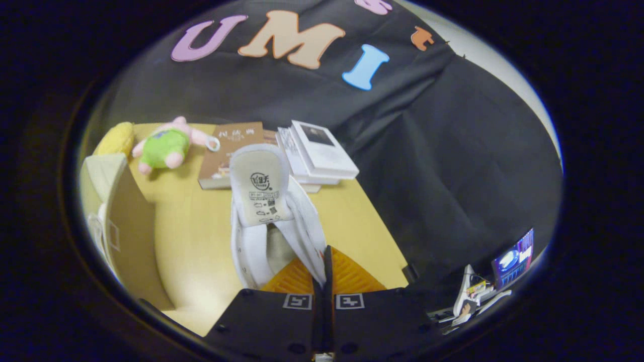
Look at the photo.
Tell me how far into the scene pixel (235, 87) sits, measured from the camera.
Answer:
44 cm
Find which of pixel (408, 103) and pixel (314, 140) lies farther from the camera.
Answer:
Pixel (408, 103)
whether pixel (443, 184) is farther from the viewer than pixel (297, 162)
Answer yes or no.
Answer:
Yes
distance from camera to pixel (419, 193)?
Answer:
68 cm
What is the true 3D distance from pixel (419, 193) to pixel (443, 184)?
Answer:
13 cm
